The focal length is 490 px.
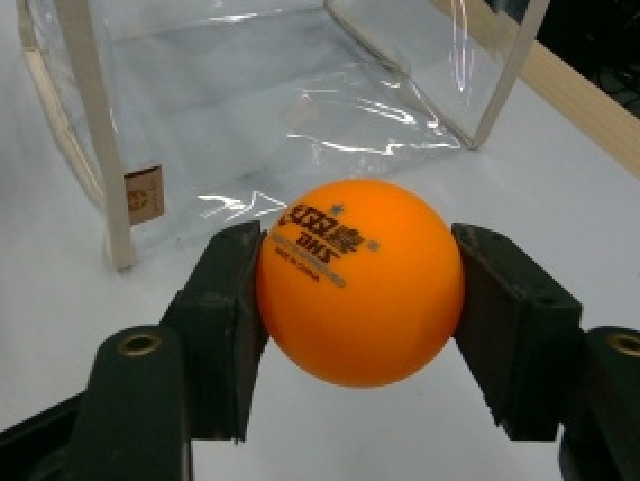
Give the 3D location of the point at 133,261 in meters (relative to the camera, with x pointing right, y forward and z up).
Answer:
(-0.094, 0.245, -0.011)

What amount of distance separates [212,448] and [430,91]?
288 mm

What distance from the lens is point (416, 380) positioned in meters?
0.234

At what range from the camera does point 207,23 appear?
0.387m

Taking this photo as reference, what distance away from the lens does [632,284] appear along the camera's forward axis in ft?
0.937

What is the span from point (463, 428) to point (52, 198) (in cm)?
24.4

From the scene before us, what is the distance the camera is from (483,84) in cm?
38.6

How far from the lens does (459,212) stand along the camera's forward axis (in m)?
0.303

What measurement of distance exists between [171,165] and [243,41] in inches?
5.66

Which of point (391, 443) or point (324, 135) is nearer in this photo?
point (391, 443)

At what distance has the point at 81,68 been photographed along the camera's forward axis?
158 millimetres

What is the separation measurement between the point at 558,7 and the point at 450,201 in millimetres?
1381

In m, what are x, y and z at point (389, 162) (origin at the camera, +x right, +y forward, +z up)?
(0.046, 0.320, 0.051)

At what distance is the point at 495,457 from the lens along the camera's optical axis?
0.217 m

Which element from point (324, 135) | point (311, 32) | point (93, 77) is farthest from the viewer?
point (311, 32)

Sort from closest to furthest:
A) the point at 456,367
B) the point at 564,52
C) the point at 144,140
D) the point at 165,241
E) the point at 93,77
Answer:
1. the point at 93,77
2. the point at 456,367
3. the point at 165,241
4. the point at 144,140
5. the point at 564,52

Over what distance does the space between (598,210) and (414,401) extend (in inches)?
7.51

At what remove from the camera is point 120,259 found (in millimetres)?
238

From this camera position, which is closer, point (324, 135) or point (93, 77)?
point (93, 77)

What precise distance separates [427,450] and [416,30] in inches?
13.49

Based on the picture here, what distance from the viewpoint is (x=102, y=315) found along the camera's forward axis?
232mm

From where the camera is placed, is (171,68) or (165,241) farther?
(171,68)

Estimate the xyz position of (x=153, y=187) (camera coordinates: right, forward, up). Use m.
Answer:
(-0.075, 0.218, 0.024)
